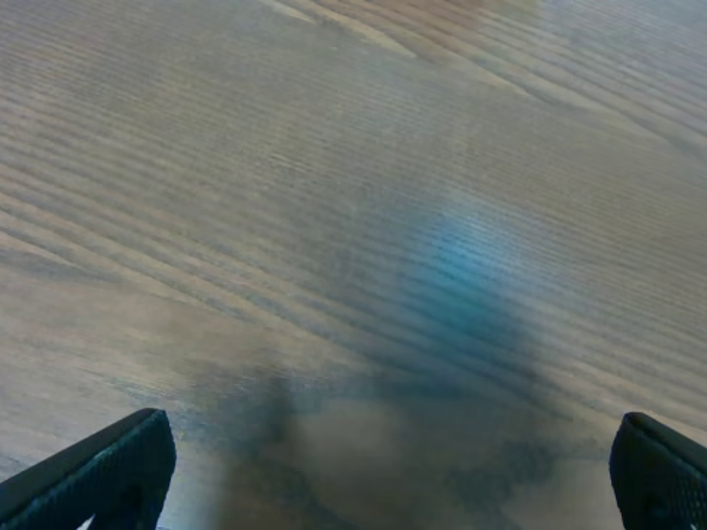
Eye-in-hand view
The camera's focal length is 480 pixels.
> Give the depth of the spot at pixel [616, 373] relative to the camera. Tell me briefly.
Looks like 196 mm.
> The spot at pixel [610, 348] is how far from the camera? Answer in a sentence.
I'd say 201 mm.
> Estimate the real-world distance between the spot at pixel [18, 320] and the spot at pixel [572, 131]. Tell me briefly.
About 274 mm.
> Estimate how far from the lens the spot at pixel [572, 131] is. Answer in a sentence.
It's roughly 262 mm from the lens.
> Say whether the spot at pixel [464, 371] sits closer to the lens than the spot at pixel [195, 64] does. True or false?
true
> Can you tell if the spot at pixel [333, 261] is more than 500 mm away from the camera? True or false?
false
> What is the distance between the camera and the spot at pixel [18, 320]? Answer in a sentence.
The camera is 178 mm from the spot at pixel [18, 320].
